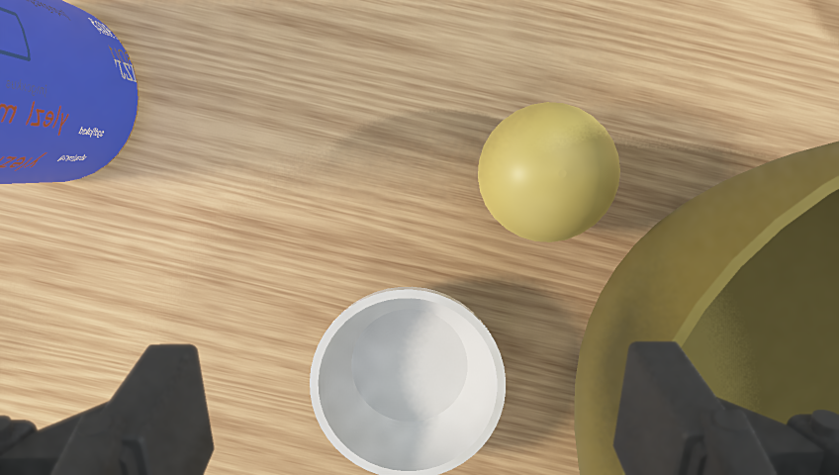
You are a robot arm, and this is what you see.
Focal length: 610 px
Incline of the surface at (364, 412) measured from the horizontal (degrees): 47
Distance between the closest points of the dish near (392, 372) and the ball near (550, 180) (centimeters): 3.1
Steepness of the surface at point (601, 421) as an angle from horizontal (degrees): 87
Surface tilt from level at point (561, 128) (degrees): 36
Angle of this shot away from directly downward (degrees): 7
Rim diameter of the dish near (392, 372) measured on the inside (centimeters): 6.4
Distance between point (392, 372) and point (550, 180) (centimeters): 10.2
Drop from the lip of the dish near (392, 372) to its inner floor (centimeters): 2.2
